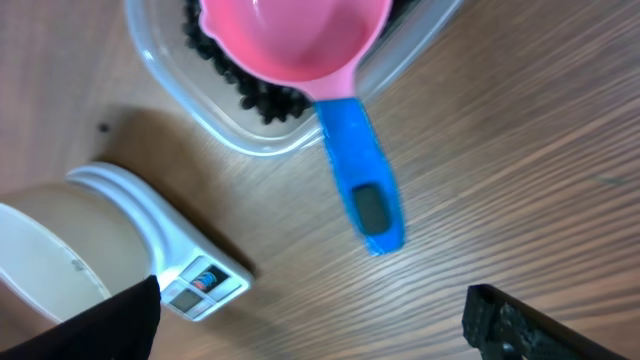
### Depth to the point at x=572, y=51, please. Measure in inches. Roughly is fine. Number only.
7

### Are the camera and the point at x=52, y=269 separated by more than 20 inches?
no

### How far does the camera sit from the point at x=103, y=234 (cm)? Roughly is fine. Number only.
28

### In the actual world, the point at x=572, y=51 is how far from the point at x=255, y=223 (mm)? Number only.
264

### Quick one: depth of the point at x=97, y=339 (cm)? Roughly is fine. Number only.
7

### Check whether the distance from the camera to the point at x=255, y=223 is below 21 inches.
yes

